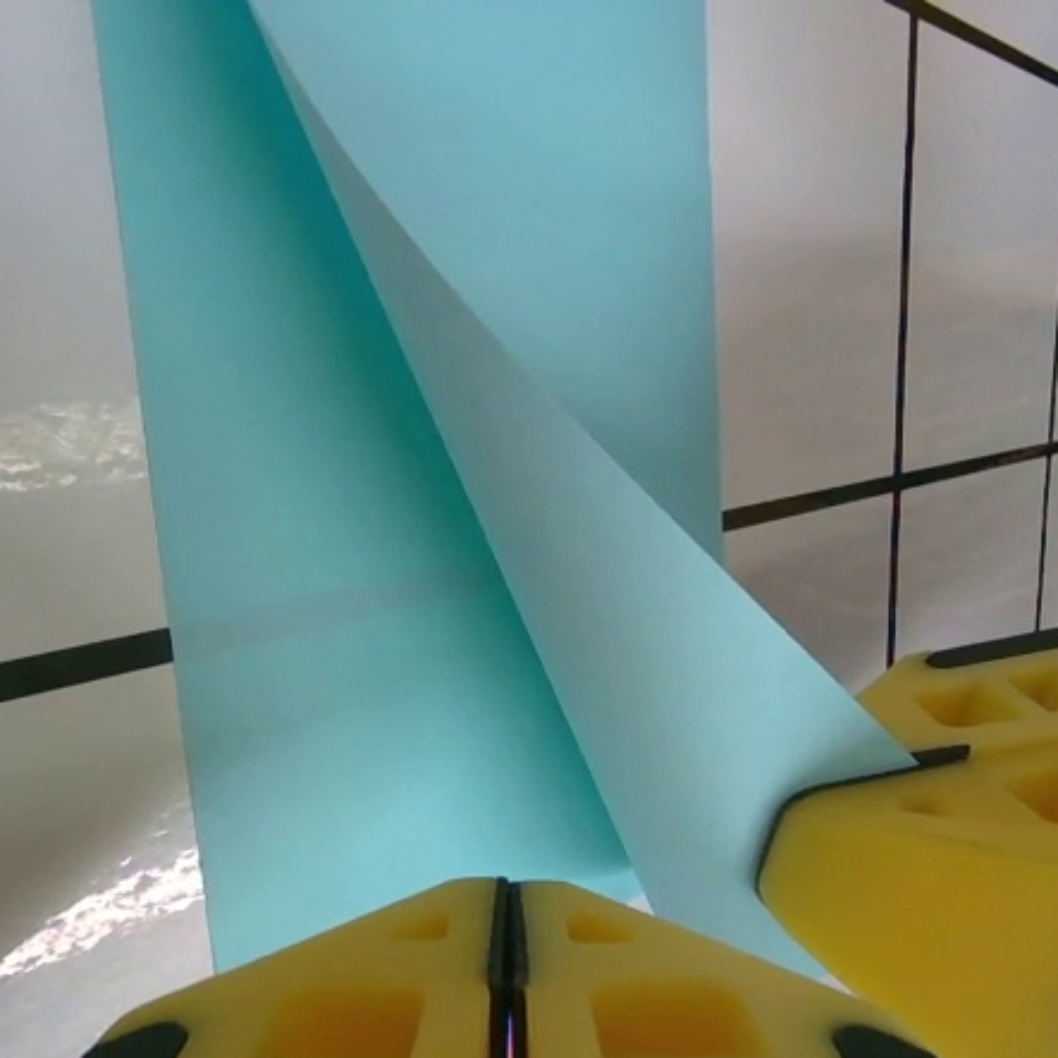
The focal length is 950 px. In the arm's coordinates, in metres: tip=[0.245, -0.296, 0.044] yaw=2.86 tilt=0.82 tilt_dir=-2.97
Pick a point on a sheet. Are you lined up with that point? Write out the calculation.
Sheet: at (335, 598)
Going straight down, the gripper lands at: (311, 821)
Error right in the image ≈ 0.003 m
Error up in the image ≈ 0.028 m
Image right, in the arm's axes = (cos(yaw), sin(yaw)) = (cos(2.86), sin(2.86)) = (-0.961, 0.278)
Image up, in the arm's axes = (-sin(yaw), cos(yaw)) = (-0.278, -0.961)
Move = error right × image right + error up × image up = 0.003 × (-0.961, 0.278) + 0.028 × (-0.278, -0.961) = (-0.011, -0.026) m
New position = tip + move = (0.245, -0.296) + (-0.011, -0.026) = (0.234, -0.322) m
Distance to move = √((-0.011)² + (-0.026)²) = 0.028 m
Lined up (within 0.02 m)? 0.028 ≥ 0.02, so no
